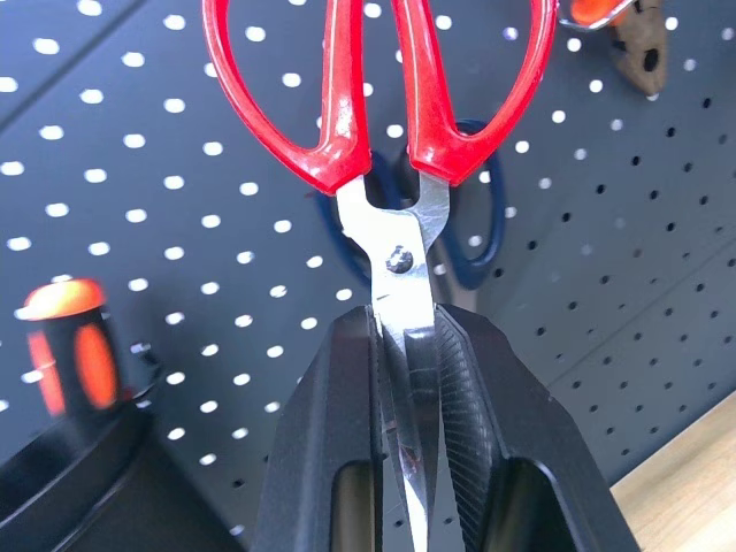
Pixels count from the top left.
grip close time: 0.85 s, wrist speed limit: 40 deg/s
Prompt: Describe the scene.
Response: A black gripper holds a pair of red-handled scissors by the blades in front of a dark pegboard. Behind them is a dark blue-handled tool, and an orange and black handle sticks out of a black holder on the left. A light wooden surface shows at the lower right.

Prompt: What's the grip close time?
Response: 0.85 s

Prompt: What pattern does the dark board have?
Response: It has rows of evenly spaced small round holes.

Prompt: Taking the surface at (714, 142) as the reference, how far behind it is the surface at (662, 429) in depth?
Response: That's about 0.071 m.

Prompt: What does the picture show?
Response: A gripper is holding red-handled scissors in front of a dark pegboard with other tools around it.

